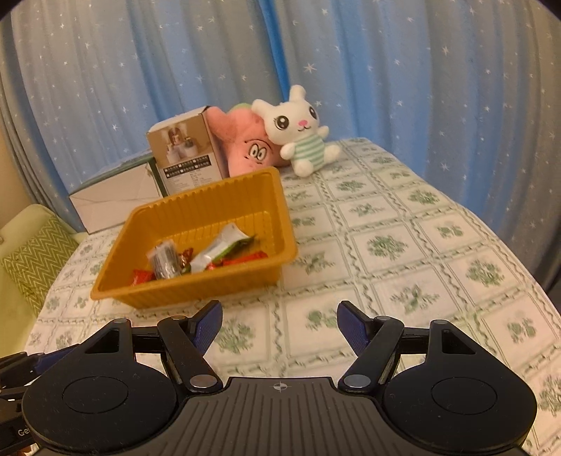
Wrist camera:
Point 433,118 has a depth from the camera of 24.8 inches.
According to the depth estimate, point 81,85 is 26.6 inches from the camera.
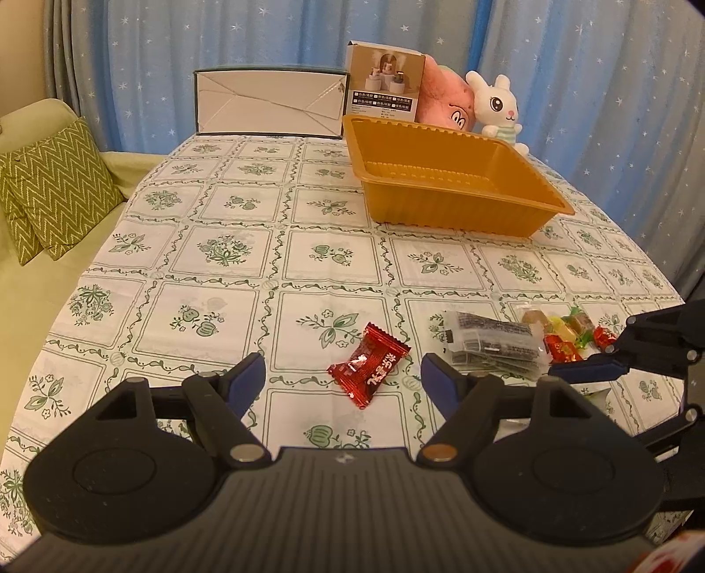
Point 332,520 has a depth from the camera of 1.7 inches.
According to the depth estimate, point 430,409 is 7.6 inches from the camera.
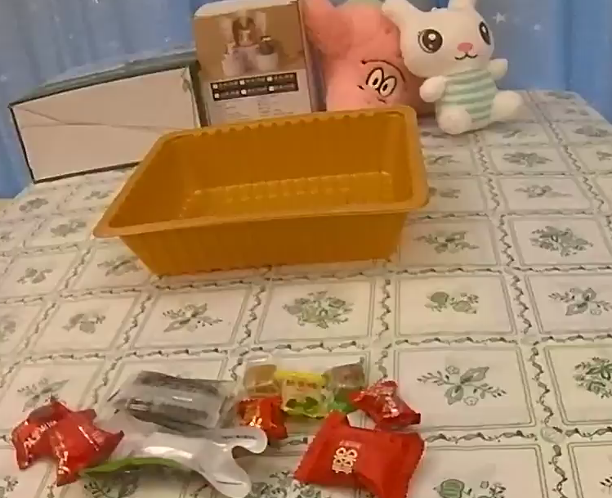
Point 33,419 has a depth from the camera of 14.9 inches.
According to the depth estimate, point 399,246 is 20.4 inches from the camera.
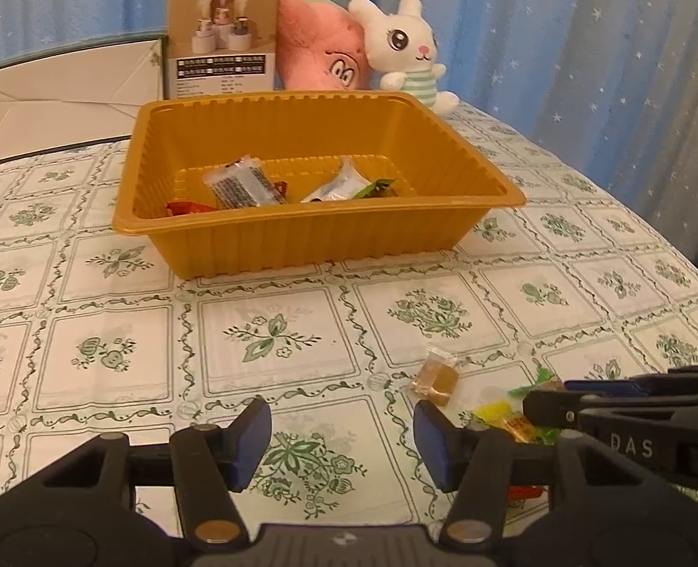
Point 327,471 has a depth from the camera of 7.2 inches.
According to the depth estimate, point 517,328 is 10.7 inches from the camera.
